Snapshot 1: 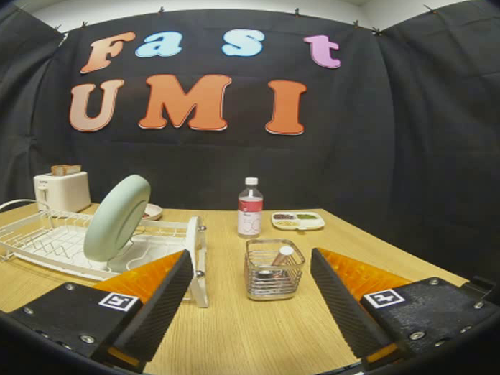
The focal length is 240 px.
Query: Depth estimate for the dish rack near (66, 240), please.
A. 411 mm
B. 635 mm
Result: A
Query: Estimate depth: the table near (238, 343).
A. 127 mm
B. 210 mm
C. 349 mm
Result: B
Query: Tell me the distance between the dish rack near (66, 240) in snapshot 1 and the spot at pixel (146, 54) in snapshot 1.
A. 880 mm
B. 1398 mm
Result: A
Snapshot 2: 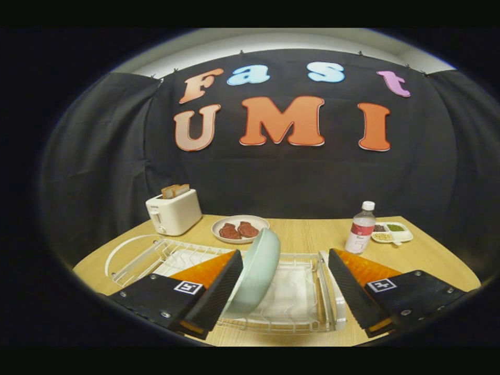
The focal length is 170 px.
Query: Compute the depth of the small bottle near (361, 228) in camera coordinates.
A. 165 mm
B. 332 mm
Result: B
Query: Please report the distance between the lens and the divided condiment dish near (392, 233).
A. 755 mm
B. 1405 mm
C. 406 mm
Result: C
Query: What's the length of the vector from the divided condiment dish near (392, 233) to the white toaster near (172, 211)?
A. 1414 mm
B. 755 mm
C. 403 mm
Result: B
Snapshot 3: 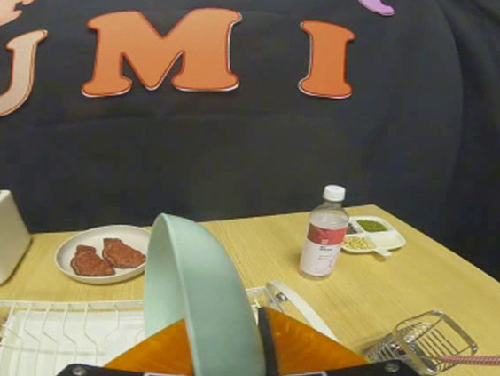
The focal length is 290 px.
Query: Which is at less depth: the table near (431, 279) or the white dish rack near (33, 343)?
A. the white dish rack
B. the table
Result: A
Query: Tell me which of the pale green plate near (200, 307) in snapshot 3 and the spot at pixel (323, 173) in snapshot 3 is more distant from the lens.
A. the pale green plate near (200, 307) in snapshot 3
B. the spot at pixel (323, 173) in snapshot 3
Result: B
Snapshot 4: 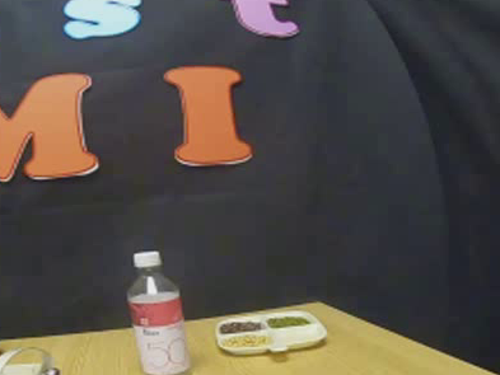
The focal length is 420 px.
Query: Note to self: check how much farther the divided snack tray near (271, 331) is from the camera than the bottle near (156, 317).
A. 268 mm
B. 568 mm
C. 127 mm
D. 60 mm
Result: C
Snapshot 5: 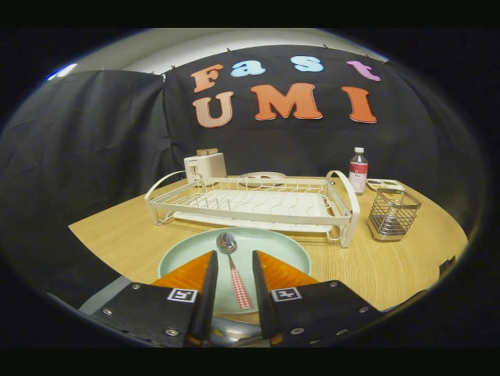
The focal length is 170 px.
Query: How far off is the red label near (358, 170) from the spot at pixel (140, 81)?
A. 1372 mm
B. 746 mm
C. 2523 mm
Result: A
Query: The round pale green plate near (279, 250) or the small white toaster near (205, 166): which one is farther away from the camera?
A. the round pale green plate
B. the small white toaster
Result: B
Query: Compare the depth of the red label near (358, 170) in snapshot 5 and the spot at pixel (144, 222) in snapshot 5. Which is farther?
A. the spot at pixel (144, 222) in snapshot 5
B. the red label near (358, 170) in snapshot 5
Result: B
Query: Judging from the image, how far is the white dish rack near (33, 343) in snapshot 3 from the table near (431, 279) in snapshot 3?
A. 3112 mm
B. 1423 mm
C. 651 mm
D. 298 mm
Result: C
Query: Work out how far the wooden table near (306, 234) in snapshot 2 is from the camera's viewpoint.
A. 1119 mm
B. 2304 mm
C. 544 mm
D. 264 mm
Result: C
